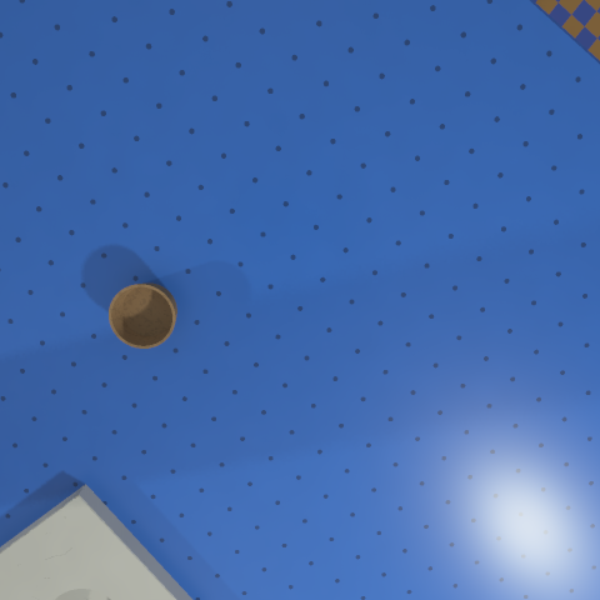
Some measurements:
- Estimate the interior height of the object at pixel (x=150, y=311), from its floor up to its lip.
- 1 cm
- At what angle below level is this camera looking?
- 78 degrees
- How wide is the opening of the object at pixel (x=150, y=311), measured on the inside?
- 3 cm
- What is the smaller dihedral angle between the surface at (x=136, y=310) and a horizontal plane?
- 0 degrees
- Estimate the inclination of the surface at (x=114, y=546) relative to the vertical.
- 89 degrees
